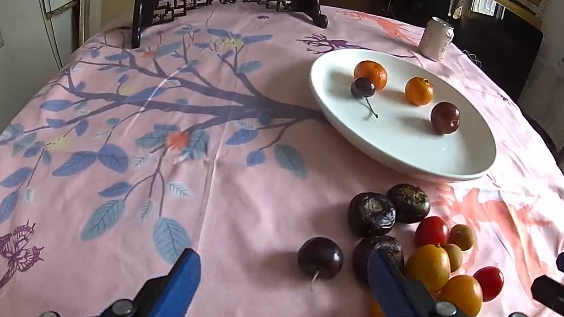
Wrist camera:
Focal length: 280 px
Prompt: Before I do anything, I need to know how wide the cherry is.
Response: My estimate is 3.1 cm.

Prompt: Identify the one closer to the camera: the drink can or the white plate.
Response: The white plate is closer.

